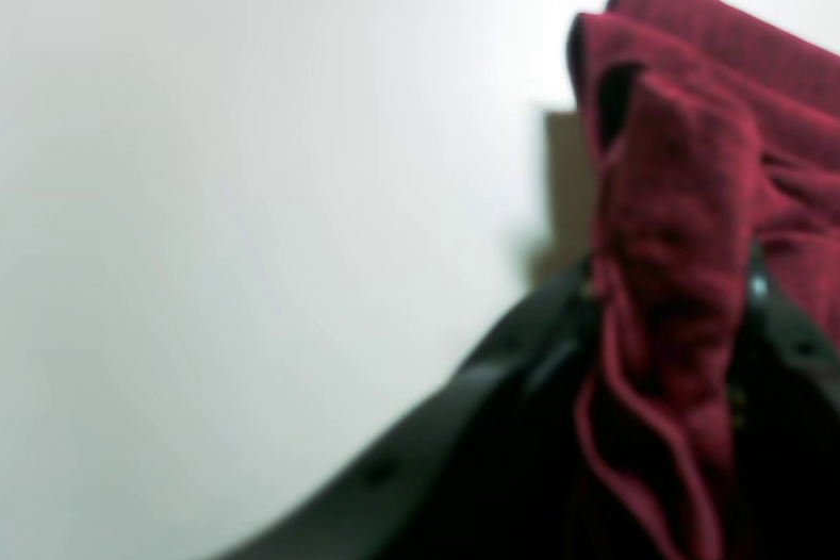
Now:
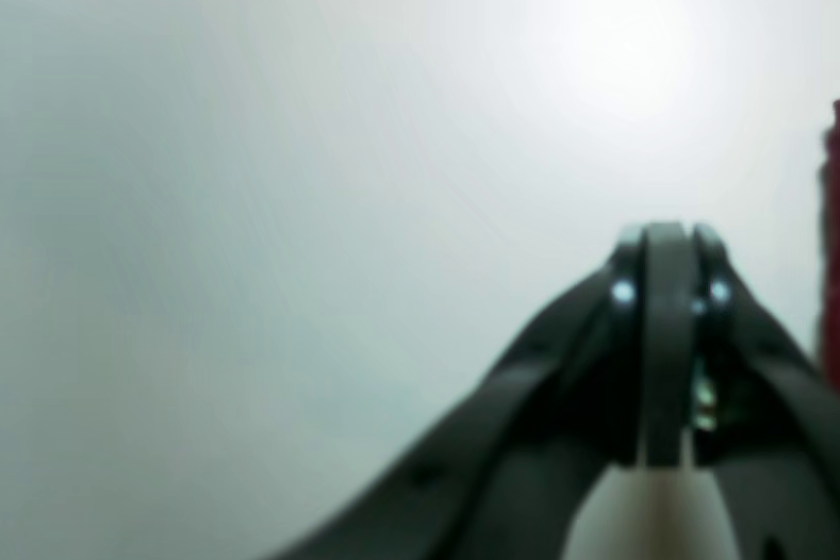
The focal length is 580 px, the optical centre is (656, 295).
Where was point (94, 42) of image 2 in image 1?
out of view
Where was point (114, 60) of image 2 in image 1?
out of view
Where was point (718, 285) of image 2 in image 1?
on the gripper
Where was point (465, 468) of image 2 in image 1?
on the gripper
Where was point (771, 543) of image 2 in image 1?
on the gripper
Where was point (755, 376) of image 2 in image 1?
on the gripper
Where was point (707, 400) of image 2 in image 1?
on the gripper
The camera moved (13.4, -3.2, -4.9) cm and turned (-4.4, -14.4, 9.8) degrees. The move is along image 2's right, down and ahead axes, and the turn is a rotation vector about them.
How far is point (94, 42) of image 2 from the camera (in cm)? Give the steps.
Same point in image 1: out of view, so can't triangulate
Depth by eye ≈ 17.1 cm
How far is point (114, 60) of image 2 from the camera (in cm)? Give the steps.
Same point in image 1: out of view, so can't triangulate
Depth by eye ≈ 17.1 cm
